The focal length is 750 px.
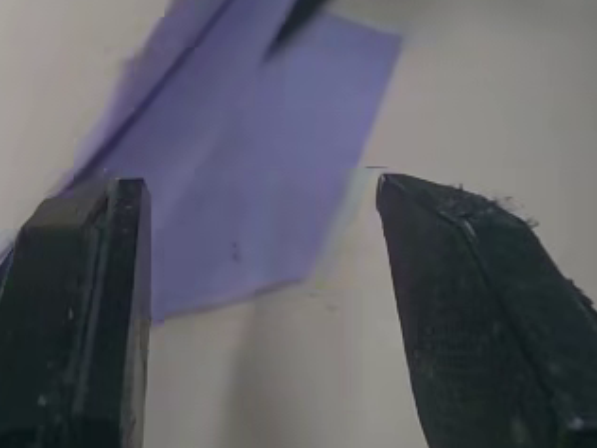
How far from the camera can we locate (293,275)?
0.553ft

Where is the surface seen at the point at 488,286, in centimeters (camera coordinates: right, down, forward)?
(1.7, 0.5, 7.1)

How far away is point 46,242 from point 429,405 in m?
0.046

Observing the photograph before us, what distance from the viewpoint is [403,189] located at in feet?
0.315

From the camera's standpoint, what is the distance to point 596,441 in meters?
0.063

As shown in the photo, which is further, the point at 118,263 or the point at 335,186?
the point at 335,186

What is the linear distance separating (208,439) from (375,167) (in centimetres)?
7.6

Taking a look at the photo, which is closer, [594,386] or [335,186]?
[594,386]

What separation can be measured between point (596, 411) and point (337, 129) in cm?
12.7

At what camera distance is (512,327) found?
68 mm

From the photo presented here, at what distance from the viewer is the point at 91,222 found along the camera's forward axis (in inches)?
2.96

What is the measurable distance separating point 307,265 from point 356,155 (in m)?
0.031

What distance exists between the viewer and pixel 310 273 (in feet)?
0.556

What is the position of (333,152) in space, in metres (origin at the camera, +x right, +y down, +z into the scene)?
(0.008, -0.017, 0.181)

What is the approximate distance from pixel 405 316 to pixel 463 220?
0.021 meters

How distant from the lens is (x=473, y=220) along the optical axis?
0.259 feet

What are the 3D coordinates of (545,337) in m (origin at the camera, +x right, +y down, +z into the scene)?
(0.020, 0.009, 0.067)

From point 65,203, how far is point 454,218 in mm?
41

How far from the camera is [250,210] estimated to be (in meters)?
0.171

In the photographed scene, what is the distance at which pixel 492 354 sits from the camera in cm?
7.1
